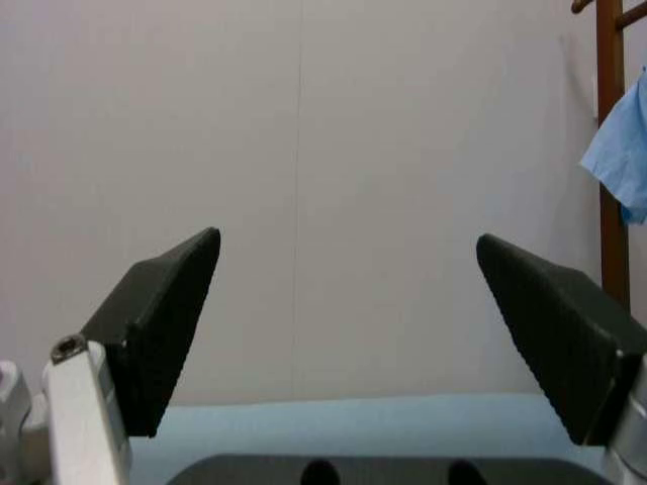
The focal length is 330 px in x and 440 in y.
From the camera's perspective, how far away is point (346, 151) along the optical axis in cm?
74.1

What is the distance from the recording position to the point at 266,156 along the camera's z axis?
704 millimetres

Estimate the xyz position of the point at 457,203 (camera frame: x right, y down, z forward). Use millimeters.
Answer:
(332, -72, 794)

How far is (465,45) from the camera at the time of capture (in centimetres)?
81.3

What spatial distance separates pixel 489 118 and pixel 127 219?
2.782 feet

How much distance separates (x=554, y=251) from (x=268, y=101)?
30.30 inches

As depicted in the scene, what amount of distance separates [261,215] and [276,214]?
0.032 metres

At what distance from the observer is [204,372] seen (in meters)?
0.653

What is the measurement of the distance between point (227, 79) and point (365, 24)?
1.076 feet

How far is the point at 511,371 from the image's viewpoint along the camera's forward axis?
79.9 cm

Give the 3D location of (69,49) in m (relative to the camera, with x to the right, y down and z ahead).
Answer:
(-0.478, -0.277, 0.622)

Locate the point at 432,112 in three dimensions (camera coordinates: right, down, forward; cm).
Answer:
(27.0, -23.6, 79.1)

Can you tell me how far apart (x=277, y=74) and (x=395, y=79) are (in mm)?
277

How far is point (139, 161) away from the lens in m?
0.644

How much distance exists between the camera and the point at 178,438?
0.567 m

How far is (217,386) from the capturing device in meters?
0.660

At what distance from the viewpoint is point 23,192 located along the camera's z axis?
592 millimetres

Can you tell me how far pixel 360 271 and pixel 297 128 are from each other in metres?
0.274
